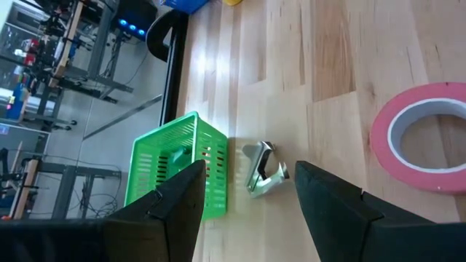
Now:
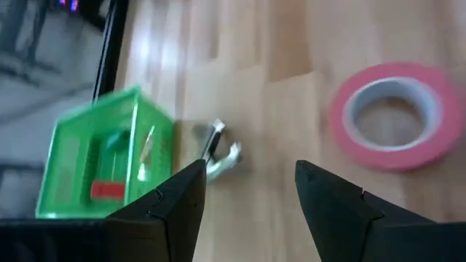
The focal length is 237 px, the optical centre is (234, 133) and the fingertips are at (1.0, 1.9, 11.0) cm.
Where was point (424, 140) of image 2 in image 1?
out of view
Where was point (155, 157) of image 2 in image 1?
[213, 171]
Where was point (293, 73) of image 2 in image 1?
[336, 93]
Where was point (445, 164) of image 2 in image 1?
out of view
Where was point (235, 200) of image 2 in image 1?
[285, 214]
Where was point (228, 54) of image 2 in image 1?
[275, 76]
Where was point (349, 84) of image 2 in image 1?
[393, 103]
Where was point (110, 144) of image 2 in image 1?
[175, 158]
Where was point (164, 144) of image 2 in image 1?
[220, 159]
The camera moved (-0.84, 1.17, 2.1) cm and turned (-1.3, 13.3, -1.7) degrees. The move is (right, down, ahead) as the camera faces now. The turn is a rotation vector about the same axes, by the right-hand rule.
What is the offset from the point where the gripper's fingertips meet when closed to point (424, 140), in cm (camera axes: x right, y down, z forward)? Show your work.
In image 1: out of view, so can't triangulate
Estimated depth ~ 11.6 cm
Right of the camera = (x - centre x) * depth / focal length = (424 - 234) * 11.6 / 237 = 9.3 cm
Down from the camera = (y - centre y) * depth / focal length = (140 - 133) * 11.6 / 237 = 0.3 cm
From the fingertips = (right, down, depth) - fingertips = (9.3, 0.3, 11.6) - (1.0, 1.9, 11.0) = (8.3, -1.6, 0.6) cm
Would the fingertips close on that exact spot? no
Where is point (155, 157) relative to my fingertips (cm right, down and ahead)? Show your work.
In image 1: (213, 171)
Lens distortion: small
Corrected for the turn = (213, 171) rotated by (1.3, -13.3, 1.7) degrees = (154, 166)
Parallax in y = 166 - 157 = 9 px, too small to triangulate
Estimated depth ~ 21.6 cm
Right of the camera = (x - centre x) * depth / focal length = (155 - 234) * 21.6 / 237 = -7.2 cm
Down from the camera = (y - centre y) * depth / focal length = (157 - 133) * 21.6 / 237 = 2.2 cm
From the fingertips = (right, down, depth) - fingertips = (-7.2, 2.2, 21.6) - (1.0, 1.9, 11.0) = (-8.2, 0.3, 10.6) cm
Would the fingertips close on that exact spot? no
